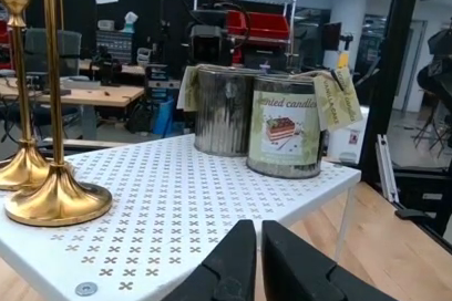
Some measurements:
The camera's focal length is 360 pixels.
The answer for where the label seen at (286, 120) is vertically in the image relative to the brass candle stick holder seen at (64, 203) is up.
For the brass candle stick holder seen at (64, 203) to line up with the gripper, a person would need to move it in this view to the right.
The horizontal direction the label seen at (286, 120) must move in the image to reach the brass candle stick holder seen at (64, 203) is left.
